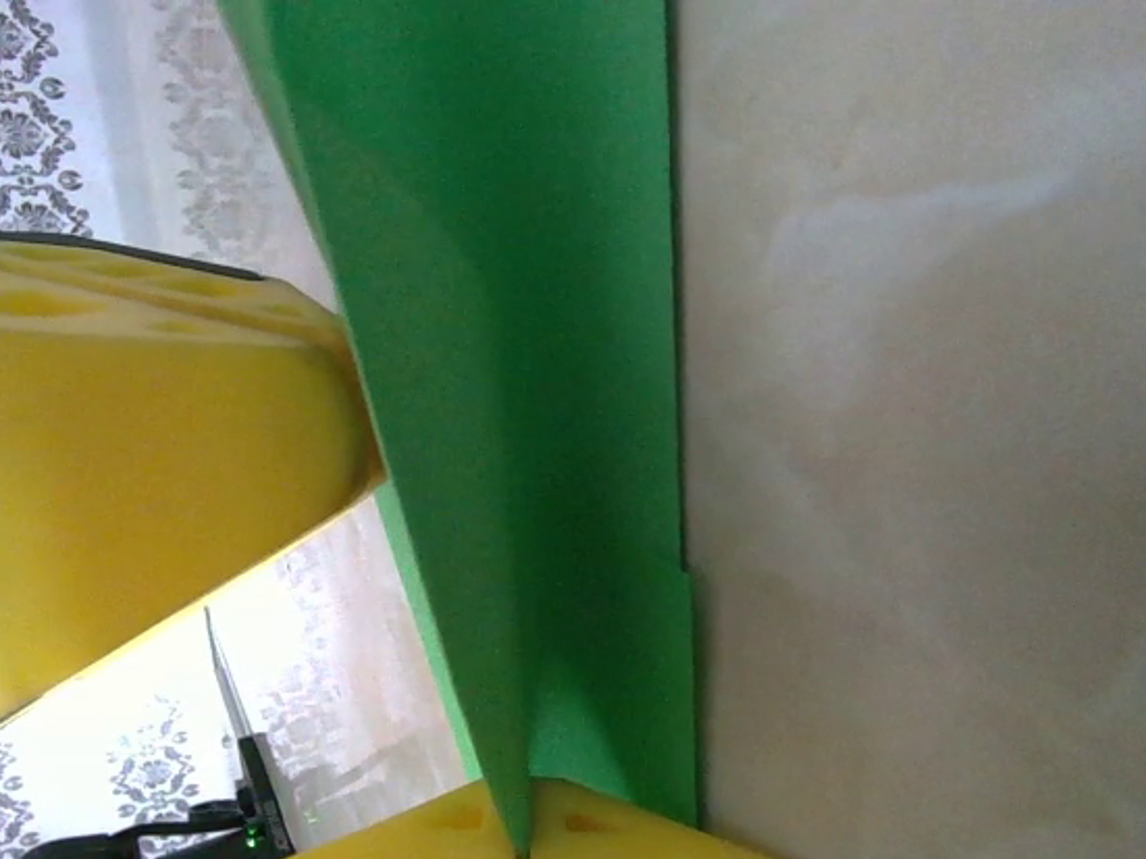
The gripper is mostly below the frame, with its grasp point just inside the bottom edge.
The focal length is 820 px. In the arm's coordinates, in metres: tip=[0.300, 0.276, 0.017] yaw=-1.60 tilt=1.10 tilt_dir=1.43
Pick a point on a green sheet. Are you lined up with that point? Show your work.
Green sheet: at (479, 146)
Where the gripper would land if lowered straight down: (618, 789)
Gap right in the image ≈ -0.001 m
Gap up in the image ≈ 0.070 m
Image right, in the arm's axes = (cos(yaw), sin(yaw)) = (cos(-1.60), sin(-1.60)) = (-0.029, -1.000)
Image up, in the arm's axes = (-sin(yaw), cos(yaw)) = (1.000, -0.029)
Move = gap right × image right + gap up × image up = -0.001 × (-0.029, -1.000) + 0.070 × (1.000, -0.029) = (0.070, -0.001) m
New position = tip + move = (0.300, 0.276) + (0.070, -0.001) = (0.370, 0.275) m
Distance to move = √(0.070² + (-0.001)²) = 0.070 m
Lined up (within 0.02 m)? 0.070 ≥ 0.02, so no
